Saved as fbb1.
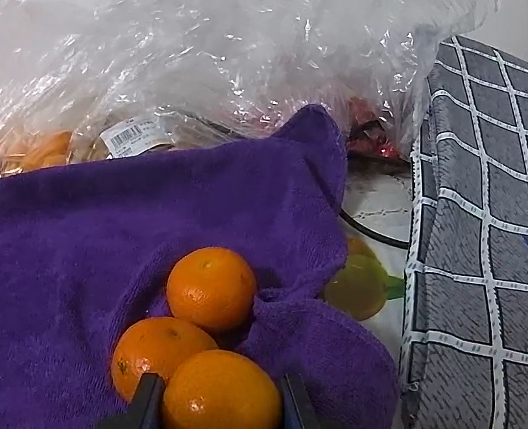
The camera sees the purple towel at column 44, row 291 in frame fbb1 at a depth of 20.2 cm.
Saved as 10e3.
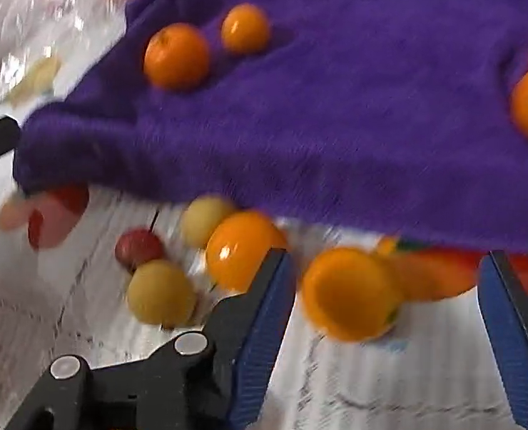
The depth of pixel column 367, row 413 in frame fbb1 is 10.4 cm.
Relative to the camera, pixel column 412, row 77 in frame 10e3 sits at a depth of 22.0 cm.
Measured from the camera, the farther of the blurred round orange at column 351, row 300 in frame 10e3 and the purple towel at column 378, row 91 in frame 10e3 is the purple towel.
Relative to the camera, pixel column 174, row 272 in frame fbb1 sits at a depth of 17.4 cm.
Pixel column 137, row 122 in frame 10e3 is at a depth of 26.2 cm.
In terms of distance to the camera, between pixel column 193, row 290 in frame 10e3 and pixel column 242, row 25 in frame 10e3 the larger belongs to pixel column 242, row 25 in frame 10e3.
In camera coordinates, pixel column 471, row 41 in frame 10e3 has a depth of 22.5 cm.
